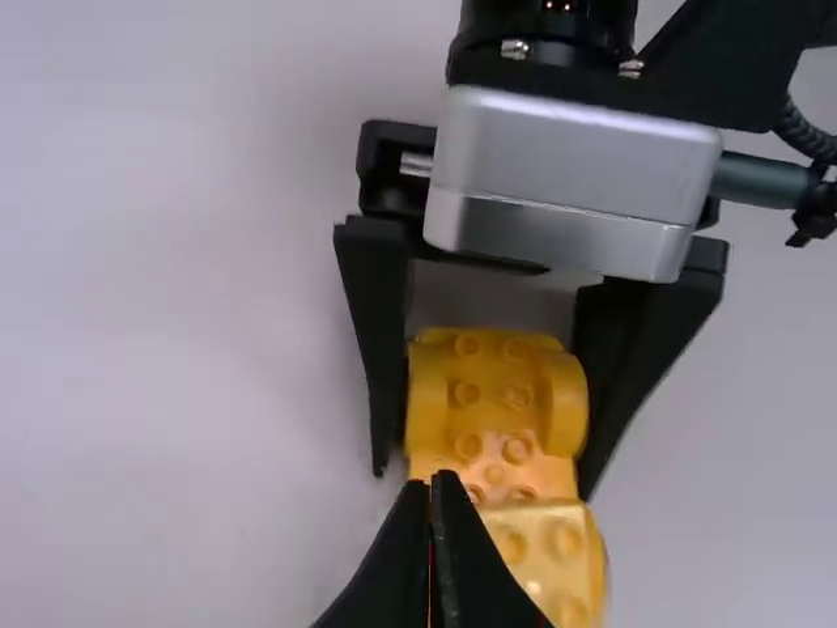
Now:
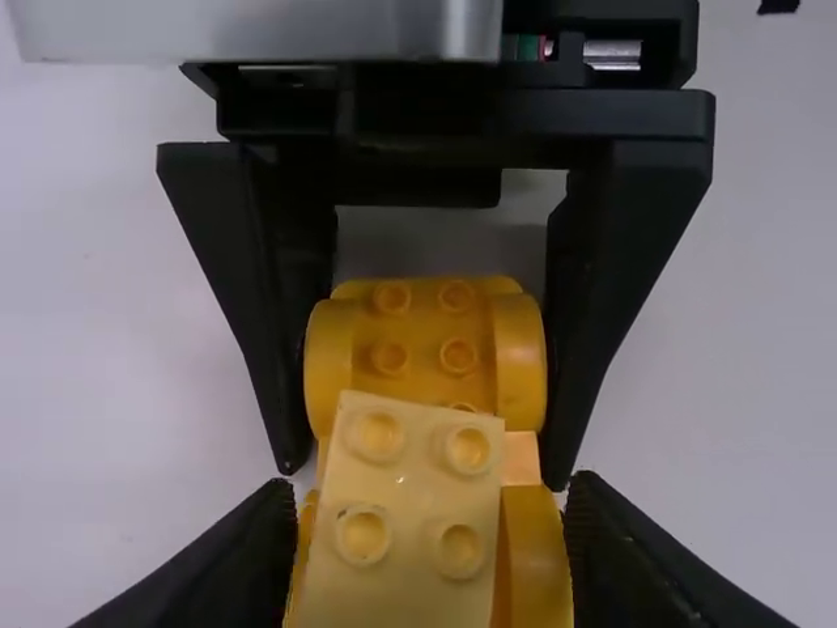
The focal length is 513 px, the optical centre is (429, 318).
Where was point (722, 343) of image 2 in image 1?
[695, 397]
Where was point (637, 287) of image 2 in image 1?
[661, 361]
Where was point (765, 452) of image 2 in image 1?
[721, 481]
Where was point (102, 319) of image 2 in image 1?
[208, 330]
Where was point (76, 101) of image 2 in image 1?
[176, 130]
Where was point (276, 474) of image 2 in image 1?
[359, 471]
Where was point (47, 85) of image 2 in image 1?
[150, 112]
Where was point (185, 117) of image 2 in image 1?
[275, 158]
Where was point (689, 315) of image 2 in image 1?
[673, 374]
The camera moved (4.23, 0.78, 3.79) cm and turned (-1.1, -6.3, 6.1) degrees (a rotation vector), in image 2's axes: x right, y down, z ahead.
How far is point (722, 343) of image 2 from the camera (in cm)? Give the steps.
In image 1: (695, 397)
Lens distortion: small
Without the rotation = (695, 397) rotated by (1.1, 6.3, -6.1) degrees = (777, 358)
Disparity in x = 777 - 722 = 55 px
Pixels from centre = 777 - 429 = 348 px
Depth = (focal length × move right - pixels from centre × move ahead) / disparity = (513 × 4.23 - 348 × 3.79) / 55 = (2169.99 - 1318.92) / 55 = 851.07 / 55 = 15.5 cm
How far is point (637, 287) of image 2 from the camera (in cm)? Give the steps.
In image 1: (661, 361)
Lens distortion: small
Without the rotation = (661, 361) rotated by (1.1, 6.3, -6.1) degrees = (735, 324)
Disparity in x = 735 - 637 = 98 px
Pixels from centre = 735 - 429 = 306 px
Depth = (focal length × move right - pixels from centre × move ahead) / disparity = (513 × 4.23 - 306 × 3.79) / 98 = (2169.99 - 1159.74) / 98 = 1010.25 / 98 = 10.3 cm
